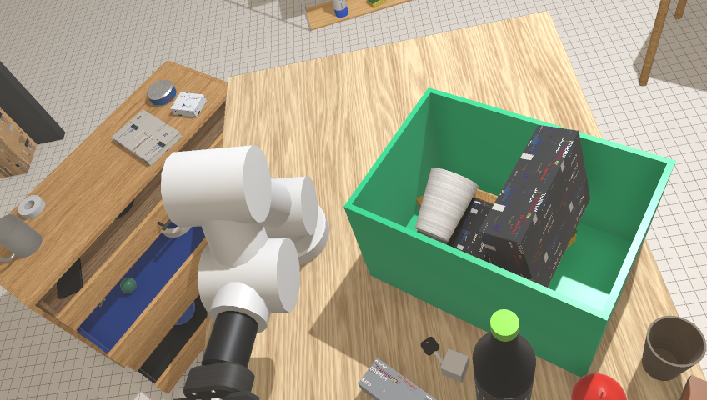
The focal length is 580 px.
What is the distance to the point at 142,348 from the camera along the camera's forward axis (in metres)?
1.679

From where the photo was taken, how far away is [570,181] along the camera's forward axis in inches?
31.88

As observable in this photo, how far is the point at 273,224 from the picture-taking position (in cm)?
95.6

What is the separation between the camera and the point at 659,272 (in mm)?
924

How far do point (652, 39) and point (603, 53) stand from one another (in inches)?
11.42

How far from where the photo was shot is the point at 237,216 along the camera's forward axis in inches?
29.53

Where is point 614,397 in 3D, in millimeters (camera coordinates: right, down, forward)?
(350, 265, 774)

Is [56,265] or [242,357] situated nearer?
[242,357]

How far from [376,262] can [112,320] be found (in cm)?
97.5

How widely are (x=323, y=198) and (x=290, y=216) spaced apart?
0.180m

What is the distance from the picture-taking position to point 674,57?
2092mm

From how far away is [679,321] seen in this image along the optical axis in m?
0.791

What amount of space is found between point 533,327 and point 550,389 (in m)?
0.117

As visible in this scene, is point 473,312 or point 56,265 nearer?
point 473,312

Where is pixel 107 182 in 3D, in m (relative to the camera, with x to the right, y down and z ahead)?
(-0.702, -0.051, 1.653)

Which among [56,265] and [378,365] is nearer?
[378,365]

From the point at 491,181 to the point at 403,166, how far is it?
0.630 ft

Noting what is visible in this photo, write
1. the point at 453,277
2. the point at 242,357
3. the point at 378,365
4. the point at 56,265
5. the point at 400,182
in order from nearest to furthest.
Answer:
the point at 242,357
the point at 453,277
the point at 378,365
the point at 400,182
the point at 56,265

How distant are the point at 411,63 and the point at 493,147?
423 millimetres

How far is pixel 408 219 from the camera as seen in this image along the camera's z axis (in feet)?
3.481

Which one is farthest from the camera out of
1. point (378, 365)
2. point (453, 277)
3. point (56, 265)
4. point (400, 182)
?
point (56, 265)

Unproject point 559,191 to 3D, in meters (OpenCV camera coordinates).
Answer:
(0.278, -0.012, 0.783)

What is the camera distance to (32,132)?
2.476m
